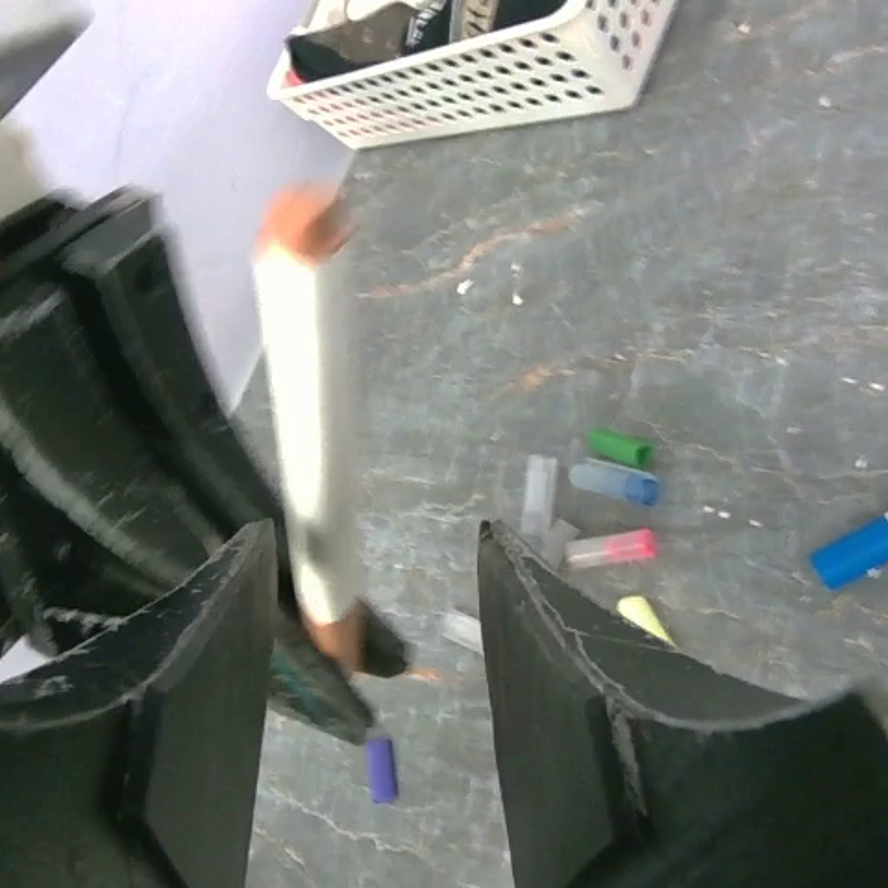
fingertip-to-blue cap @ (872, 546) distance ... 22.4 centimetres.
